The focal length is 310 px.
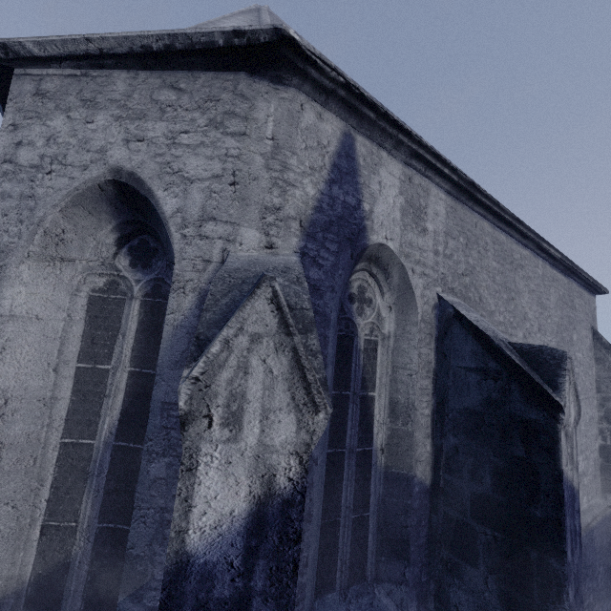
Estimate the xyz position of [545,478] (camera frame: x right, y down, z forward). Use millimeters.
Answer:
(2197, 1585, 2795)

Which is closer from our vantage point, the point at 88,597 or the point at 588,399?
the point at 88,597

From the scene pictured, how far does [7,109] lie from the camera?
2.81m

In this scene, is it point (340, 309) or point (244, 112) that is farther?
point (340, 309)

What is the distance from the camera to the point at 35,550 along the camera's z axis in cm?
251

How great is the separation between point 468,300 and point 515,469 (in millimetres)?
2174

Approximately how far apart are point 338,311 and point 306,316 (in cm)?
153

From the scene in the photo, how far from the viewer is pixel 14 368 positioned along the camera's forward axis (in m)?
2.49

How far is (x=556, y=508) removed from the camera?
271 centimetres

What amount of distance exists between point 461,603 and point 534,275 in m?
5.32

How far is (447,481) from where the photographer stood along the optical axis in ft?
11.3

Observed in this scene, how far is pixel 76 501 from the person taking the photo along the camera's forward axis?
103 inches

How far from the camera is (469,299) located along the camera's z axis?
4363 millimetres

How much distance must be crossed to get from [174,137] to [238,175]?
673 mm

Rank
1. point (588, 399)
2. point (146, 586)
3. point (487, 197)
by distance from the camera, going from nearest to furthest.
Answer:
point (146, 586), point (487, 197), point (588, 399)

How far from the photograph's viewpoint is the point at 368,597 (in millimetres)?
3090

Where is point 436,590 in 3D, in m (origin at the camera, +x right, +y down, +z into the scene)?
(1.42, 3.08, 3.30)

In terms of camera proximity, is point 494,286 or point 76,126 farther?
point 494,286

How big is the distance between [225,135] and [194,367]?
2.22m

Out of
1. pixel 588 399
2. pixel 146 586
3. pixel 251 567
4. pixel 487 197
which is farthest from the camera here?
pixel 588 399

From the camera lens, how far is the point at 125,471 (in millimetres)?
2674

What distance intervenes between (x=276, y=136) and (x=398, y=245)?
5.77 ft

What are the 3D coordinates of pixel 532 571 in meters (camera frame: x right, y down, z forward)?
(2.04, 2.39, 2.75)
